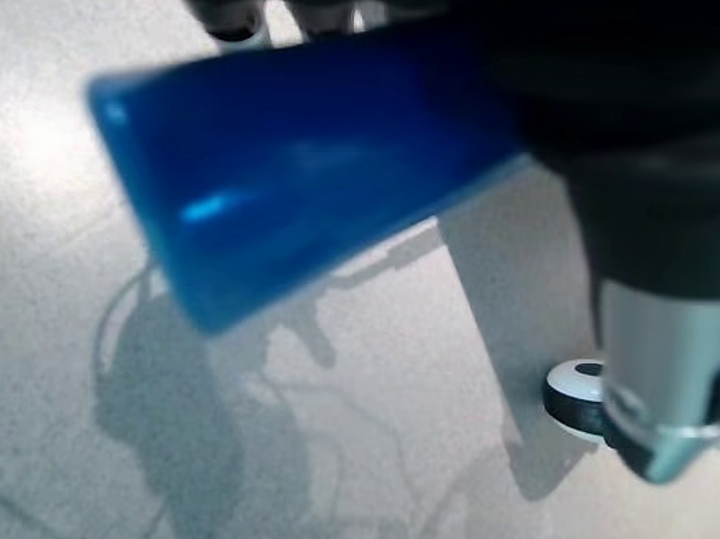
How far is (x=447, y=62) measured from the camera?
0.087 meters

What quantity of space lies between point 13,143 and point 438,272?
0.395m

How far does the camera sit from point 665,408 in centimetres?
8.5

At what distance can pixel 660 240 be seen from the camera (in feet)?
0.218

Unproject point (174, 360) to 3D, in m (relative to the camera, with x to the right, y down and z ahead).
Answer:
(-0.156, 0.076, 0.366)

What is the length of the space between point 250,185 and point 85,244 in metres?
0.322

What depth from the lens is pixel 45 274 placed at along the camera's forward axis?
0.329 meters

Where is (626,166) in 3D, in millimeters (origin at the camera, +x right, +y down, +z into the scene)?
(39, -15, 61)

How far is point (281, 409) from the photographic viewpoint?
0.405m

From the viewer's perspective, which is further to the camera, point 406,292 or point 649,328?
point 406,292

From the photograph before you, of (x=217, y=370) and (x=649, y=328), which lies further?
(x=217, y=370)

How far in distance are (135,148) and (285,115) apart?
0.087 ft

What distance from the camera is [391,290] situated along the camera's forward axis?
46.7cm

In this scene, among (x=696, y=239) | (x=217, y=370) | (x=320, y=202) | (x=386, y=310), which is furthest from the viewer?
(x=386, y=310)

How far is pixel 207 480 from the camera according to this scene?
37.3cm

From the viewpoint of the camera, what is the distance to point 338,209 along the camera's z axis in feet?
0.292

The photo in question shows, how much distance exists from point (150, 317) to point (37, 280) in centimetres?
7.9

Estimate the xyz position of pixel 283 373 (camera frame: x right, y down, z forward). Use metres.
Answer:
(-0.074, 0.099, 0.407)

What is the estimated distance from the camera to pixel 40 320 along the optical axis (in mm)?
325

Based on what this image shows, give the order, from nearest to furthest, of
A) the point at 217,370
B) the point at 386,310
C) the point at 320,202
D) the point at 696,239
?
the point at 696,239, the point at 320,202, the point at 217,370, the point at 386,310

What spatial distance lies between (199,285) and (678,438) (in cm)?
10.5

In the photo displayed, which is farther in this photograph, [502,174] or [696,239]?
[502,174]

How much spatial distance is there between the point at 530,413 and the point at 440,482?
16.0 centimetres
